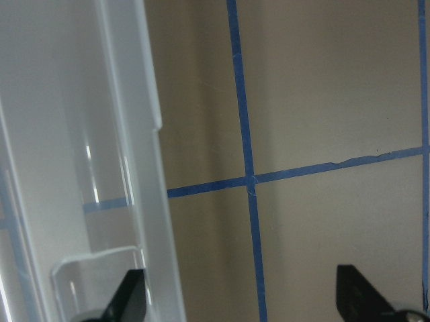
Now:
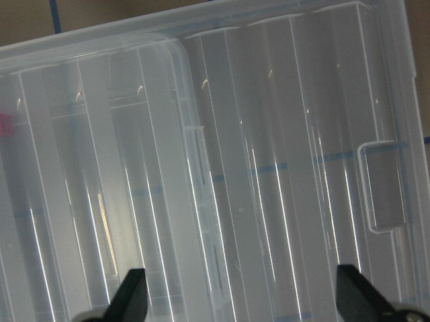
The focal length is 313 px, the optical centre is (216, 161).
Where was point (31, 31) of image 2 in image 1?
out of view
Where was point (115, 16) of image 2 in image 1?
out of view
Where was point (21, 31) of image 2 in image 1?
out of view
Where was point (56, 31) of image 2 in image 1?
out of view
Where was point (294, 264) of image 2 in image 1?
out of view
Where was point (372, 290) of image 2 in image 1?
on the gripper
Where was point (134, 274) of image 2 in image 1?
on the gripper
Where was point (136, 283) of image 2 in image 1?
on the gripper
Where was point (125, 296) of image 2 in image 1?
on the gripper
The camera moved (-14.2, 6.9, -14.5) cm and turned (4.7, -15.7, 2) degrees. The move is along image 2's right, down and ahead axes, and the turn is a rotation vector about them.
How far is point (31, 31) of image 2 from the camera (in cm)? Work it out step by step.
Match in image 1: out of view, so can't triangulate
Depth by eye: about 48.7 cm
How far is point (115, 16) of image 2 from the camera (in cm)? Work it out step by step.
Match in image 1: out of view, so can't triangulate
Depth by eye: about 48.0 cm
